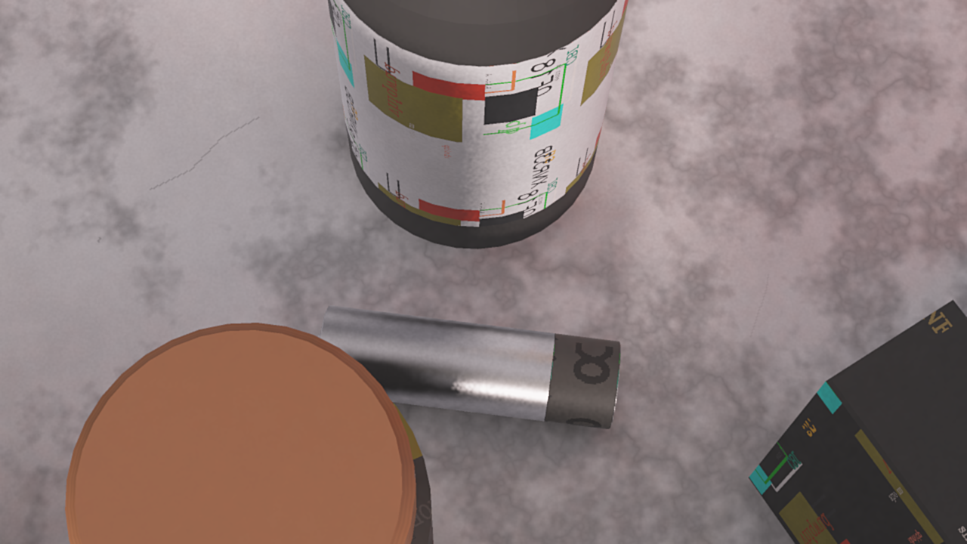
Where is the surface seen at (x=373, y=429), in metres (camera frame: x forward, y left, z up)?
(0.245, 0.018, -0.025)

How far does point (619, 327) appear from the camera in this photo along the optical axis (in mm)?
376

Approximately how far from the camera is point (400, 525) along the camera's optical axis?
240 millimetres

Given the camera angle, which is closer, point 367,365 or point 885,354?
point 885,354

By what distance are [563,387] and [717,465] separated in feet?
0.147

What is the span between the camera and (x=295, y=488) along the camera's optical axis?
9.50 inches

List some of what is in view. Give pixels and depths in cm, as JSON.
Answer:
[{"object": "battery", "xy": [482, 366], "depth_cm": 35.0}]

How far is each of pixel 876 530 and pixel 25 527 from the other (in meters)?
0.193

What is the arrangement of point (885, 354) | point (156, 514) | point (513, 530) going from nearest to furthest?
1. point (156, 514)
2. point (885, 354)
3. point (513, 530)

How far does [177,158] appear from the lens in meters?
0.390

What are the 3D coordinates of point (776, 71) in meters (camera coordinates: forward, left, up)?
(0.403, -0.078, 0.053)

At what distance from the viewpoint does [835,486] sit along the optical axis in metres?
0.313

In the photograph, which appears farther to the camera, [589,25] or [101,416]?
[589,25]

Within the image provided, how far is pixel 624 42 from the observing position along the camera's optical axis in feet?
1.328

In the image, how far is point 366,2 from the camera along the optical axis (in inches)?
11.32

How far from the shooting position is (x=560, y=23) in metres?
0.286

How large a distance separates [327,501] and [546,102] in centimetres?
11.0

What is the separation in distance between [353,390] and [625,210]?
156mm
